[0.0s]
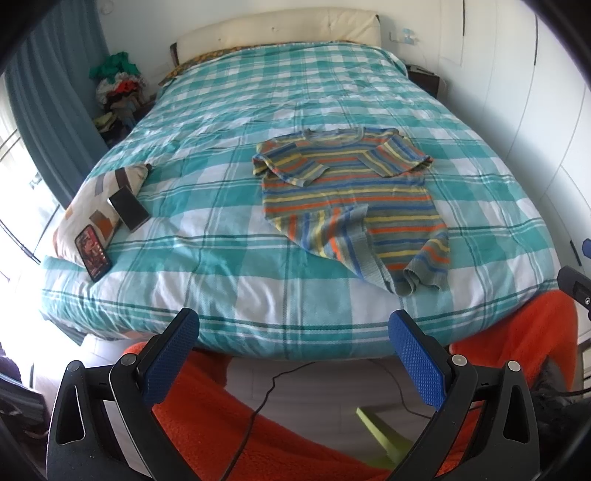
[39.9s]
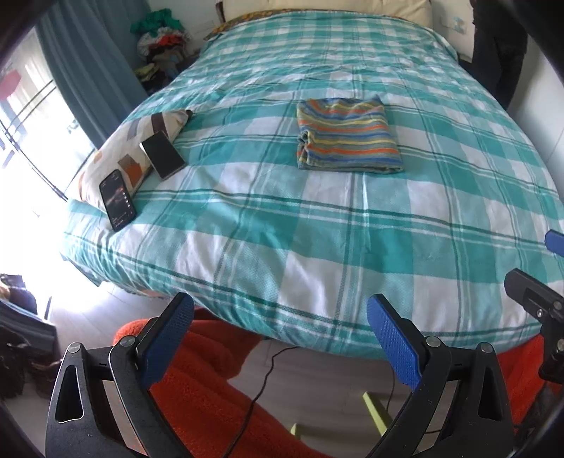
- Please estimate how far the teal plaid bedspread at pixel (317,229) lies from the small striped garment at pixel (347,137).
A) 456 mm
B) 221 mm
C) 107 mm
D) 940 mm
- B
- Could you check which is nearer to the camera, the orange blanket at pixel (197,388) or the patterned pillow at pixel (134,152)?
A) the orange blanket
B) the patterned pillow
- A
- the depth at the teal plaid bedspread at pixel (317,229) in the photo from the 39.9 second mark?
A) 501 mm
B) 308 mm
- B
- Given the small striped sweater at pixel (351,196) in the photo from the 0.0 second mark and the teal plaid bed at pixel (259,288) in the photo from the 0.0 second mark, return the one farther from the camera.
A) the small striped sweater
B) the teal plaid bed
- A
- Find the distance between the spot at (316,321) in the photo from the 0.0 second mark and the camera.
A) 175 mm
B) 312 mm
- B
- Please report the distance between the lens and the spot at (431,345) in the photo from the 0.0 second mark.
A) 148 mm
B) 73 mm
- B
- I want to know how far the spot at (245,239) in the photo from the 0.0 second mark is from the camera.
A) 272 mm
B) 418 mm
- B
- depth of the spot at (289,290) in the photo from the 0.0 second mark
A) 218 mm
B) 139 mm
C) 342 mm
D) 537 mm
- C
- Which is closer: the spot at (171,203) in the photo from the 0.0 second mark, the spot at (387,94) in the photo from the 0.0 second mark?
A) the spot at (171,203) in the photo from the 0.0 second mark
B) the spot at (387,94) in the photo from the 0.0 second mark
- A
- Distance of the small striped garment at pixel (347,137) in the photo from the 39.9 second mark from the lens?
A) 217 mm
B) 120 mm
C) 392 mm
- C
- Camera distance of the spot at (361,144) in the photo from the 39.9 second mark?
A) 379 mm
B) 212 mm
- A
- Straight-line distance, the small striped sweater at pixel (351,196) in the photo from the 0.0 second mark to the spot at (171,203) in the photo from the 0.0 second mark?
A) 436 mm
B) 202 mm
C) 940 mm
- A
